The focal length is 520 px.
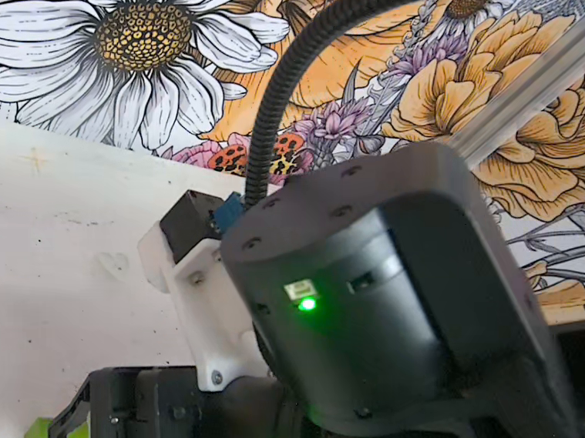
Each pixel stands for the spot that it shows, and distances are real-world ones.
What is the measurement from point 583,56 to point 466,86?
0.134 meters

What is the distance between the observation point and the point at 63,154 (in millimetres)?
521

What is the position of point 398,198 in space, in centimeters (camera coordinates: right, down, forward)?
(2.2, -0.4, 13.9)

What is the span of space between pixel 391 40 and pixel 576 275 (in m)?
0.382

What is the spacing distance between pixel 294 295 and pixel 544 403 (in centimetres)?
6.0

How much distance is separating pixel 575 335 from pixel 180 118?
1.664 ft

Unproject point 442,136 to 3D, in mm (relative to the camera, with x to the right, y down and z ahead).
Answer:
(206, -117, 919)

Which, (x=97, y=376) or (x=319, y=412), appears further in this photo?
(x=97, y=376)

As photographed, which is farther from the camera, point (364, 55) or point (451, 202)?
point (364, 55)

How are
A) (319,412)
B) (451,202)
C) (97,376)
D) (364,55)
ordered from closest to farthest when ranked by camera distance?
(451,202), (319,412), (97,376), (364,55)

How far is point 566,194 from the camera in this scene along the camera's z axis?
0.861 metres

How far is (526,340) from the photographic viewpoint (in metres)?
0.149

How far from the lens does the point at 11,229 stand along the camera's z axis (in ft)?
1.349

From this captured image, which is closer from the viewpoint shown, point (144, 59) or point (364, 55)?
point (144, 59)

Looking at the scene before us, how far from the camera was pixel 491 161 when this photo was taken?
92.6cm

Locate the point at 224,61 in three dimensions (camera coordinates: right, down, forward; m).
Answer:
(-0.080, -0.168, 0.604)

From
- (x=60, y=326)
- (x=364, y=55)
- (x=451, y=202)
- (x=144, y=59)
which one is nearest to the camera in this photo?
(x=451, y=202)

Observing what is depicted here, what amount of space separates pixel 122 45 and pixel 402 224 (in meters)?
0.462

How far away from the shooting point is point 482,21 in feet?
2.497

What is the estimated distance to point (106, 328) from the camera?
419mm

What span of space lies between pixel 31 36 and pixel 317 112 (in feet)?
1.287

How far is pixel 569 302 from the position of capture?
2.762ft

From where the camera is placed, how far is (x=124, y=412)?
21.0cm
